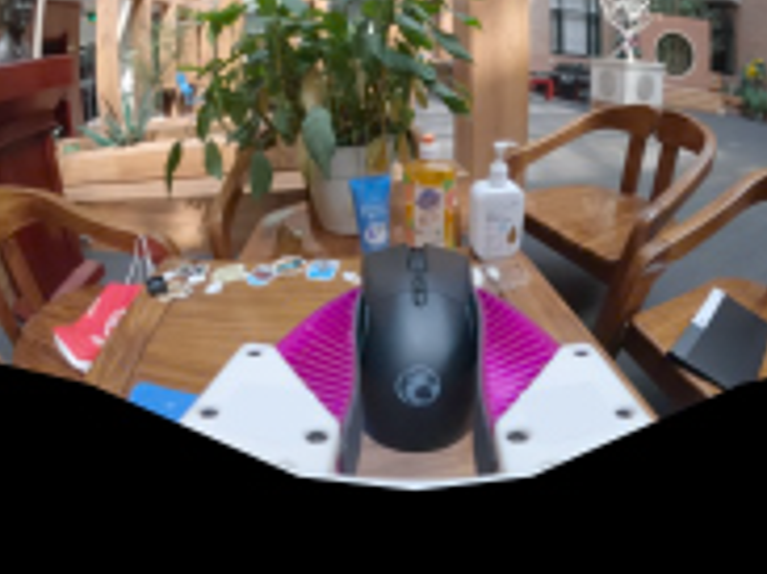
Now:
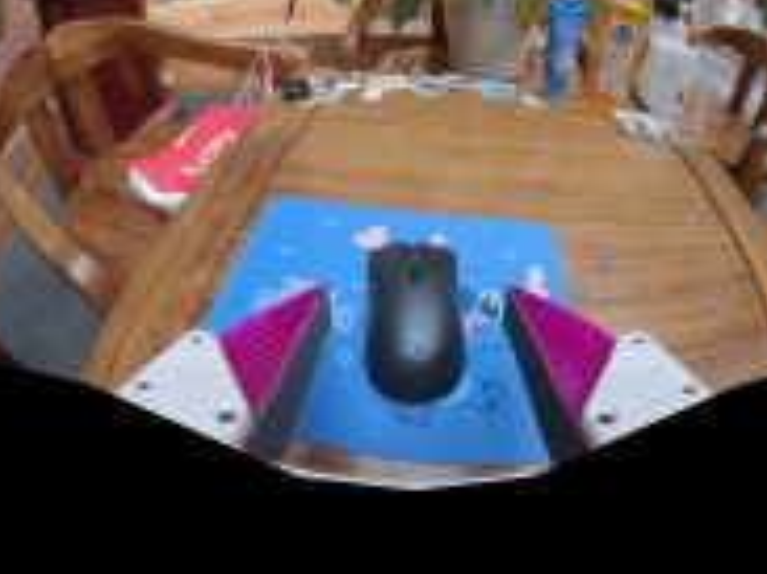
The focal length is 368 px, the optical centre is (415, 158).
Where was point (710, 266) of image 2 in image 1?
hidden
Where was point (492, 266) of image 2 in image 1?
hidden
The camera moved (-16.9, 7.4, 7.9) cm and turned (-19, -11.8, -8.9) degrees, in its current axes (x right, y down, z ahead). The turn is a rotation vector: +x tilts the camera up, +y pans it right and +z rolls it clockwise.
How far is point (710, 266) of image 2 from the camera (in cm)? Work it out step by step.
Same point in image 1: hidden, so can't triangulate
Depth: about 26.1 cm
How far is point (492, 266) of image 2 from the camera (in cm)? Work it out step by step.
Same point in image 1: hidden, so can't triangulate
Depth: about 27.5 cm
